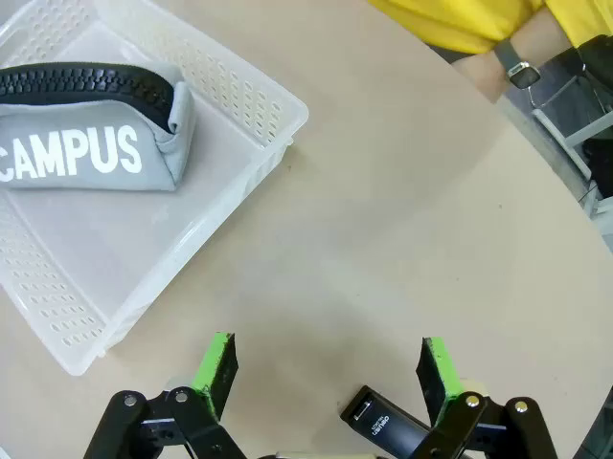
Find the distance between the spot at pixel 332,15 and the camera. Give it in centimeters. Round it.
The depth is 29 centimetres.
Please tell me the depth of the spot at pixel 544,242 as seen from the camera. Give it in centimeters. Round it.
The camera is 24 centimetres from the spot at pixel 544,242.
what depth is the spot at pixel 281,183 at
Give it in centimeters. Round it.
The spot at pixel 281,183 sits about 26 centimetres away.
What's the distance from my viewpoint to the spot at pixel 491,281? Give it in centimeters. Round it.
Close to 24 centimetres.
Estimate depth: the spot at pixel 262,304. Give it in centimeters. Round it.
Approximately 24 centimetres.
What's the range from the camera to the spot at pixel 331,125? Give it in centimeters. Round it.
It's 27 centimetres away.
